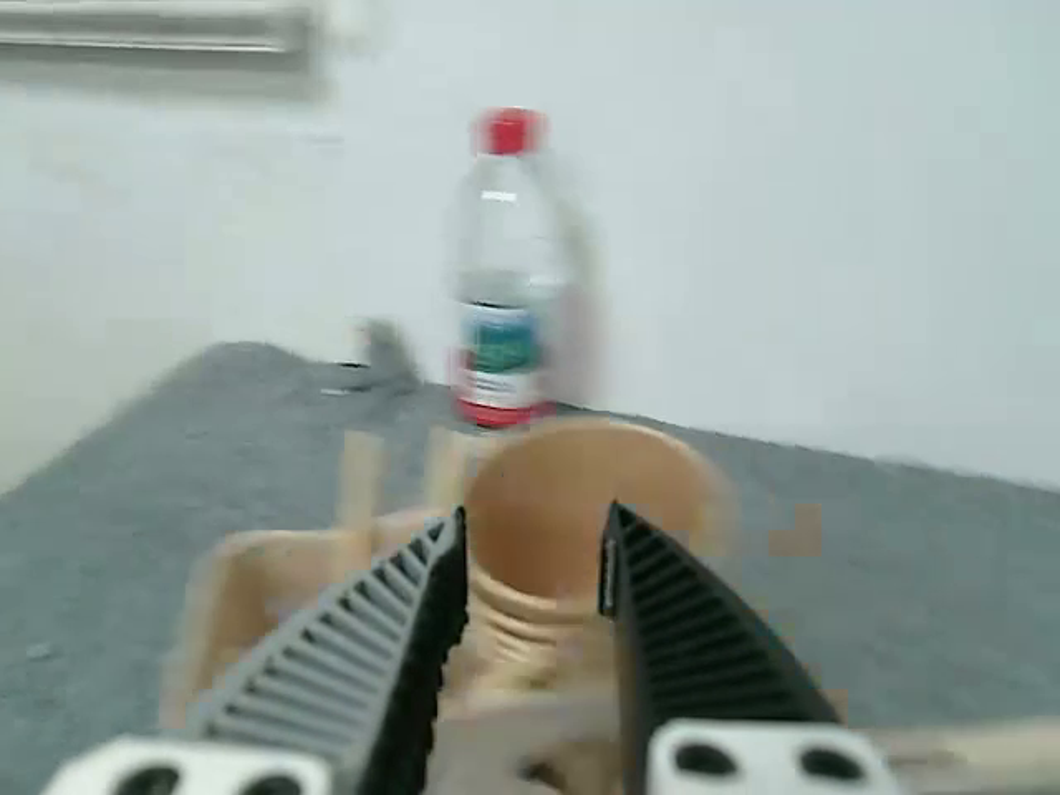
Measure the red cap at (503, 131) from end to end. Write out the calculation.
Real size ≈ 3.0 cm
Edges: (484, 131), (540, 131)
Size in pixels = 540 - 484 = 56 px
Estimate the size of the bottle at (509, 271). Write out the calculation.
Real size ≈ 18.9 cm
Edges: (505, 426), (514, 108)
Size in pixels = sqrt((514 - 505)^2 + (426 - 108)^2) = 318 px
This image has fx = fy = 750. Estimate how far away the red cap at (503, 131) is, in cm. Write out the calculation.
Depth = focal length * real size / size in pixels = 750 * 3.0 / 56 = 40.2 cm
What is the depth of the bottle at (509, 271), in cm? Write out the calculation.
Depth = focal length * real size / size in pixels = 750 * 18.9 / 318 = 44.6 cm
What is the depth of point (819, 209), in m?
0.439
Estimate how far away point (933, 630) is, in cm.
38.7
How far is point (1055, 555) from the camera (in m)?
0.428
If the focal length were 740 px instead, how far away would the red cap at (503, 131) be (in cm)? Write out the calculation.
Depth = focal length * real size / size in pixels = 740 * 3.0 / 56 = 39.6 cm
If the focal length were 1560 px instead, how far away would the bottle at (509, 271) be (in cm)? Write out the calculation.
Depth = focal length * real size / size in pixels = 1560 * 18.9 / 318 = 92.7 cm
